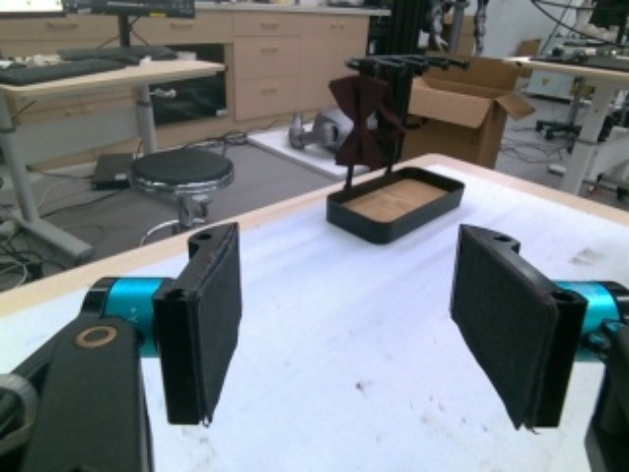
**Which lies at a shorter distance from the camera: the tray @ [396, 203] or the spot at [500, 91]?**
the tray @ [396, 203]

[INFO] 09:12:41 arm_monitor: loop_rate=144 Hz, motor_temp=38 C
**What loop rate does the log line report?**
144 Hz

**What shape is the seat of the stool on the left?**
The stool's seat is round.

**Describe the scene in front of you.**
You are looking over a white tabletop with your two black gripper fingers in the foreground. At the far edge of the table is a black stand with a dark red bow tie hanging from it. Behind it is a cluttered lab with a stool, desks, drawers, cables and an open cardboard box.

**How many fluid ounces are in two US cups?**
Two US cups hold 16 US fluid ounces.

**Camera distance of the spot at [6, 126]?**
1498 millimetres

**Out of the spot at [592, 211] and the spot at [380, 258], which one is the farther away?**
the spot at [592, 211]

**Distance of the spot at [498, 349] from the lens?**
83 millimetres

